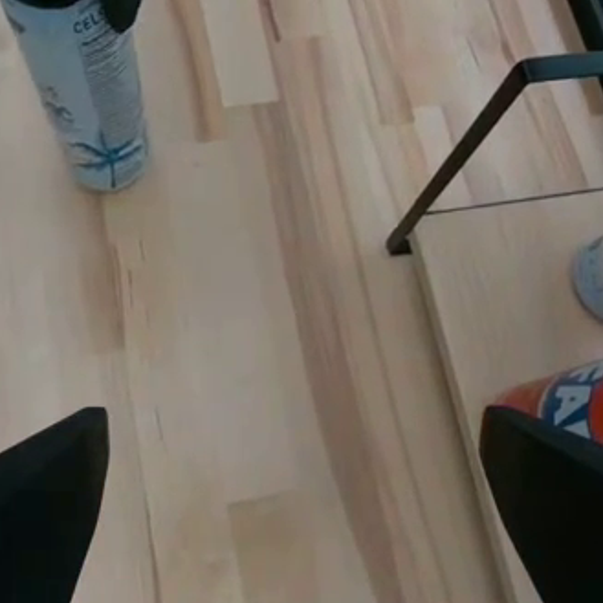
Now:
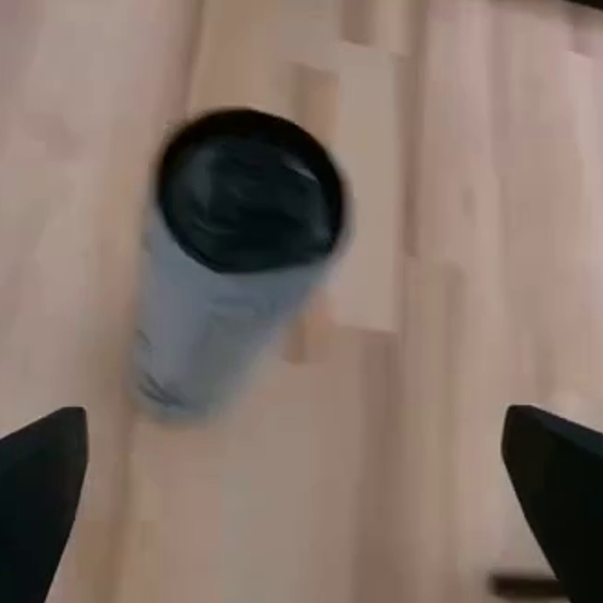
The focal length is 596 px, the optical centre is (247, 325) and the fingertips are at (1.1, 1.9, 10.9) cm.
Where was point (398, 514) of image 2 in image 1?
[309, 225]
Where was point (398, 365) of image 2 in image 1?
[284, 121]
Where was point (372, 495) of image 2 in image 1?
[286, 217]
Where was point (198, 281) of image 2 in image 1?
[58, 22]
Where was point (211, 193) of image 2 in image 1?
out of view
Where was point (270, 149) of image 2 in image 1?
out of view
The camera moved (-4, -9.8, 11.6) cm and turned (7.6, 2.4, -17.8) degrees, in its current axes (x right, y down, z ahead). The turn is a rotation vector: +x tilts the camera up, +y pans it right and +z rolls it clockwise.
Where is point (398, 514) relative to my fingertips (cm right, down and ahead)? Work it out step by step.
Match in image 1: (309, 225)
Lens distortion: small
Corrected for the turn = (309, 225) rotated by (-7.6, -2.4, 17.8) degrees = (299, 323)
Shift in y = 323 - 514 = -191 px
Pixels from centre = 323 - 325 = -2 px
Depth = (focal length * move down - pixels from centre * move ahead) / shift = (596 * (-9.8) - (-2) * 11.6) / (-191) = (-5840.8 - (-23.2)) / (-191) = -5817.6 / (-191) = 30.5 cm
Right of the camera = (x - centre x) * depth / focal length = (398 - 247) * 30.5 / 596 = 7.7 cm
Down from the camera = (y - centre y) * depth / focal length = (514 - 325) * 30.5 / 596 = 9.7 cm
From the fingertips = (right, down, depth) - fingertips = (7.7, 9.7, 30.5) - (1.1, 1.9, 10.9) = (6.6, 7.8, 19.6) cm
Would the fingertips close on that exact spot? no
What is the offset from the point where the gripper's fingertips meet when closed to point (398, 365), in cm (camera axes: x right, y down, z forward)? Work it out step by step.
Match in image 1: (284, 121)
Lens distortion: small
Corrected for the turn = (284, 121) rotated by (-7.6, -2.4, 17.8) degrees = (305, 222)
Shift in y = 222 - 365 = -143 px
Pixels from centre = 222 - 325 = -103 px
Depth = (focal length * move down - pixels from centre * move ahead) / shift = (596 * (-9.8) - (-103) * 11.6) / (-143) = (-5840.8 - (-1194.8)) / (-143) = -4646 / (-143) = 32.5 cm
Right of the camera = (x - centre x) * depth / focal length = (398 - 247) * 32.5 / 596 = 8.2 cm
Down from the camera = (y - centre y) * depth / focal length = (365 - 325) * 32.5 / 596 = 2.2 cm
From the fingertips = (right, down, depth) - fingertips = (8.2, 2.2, 32.5) - (1.1, 1.9, 10.9) = (7.1, 0.3, 21.6) cm
Would the fingertips close on that exact spot? no
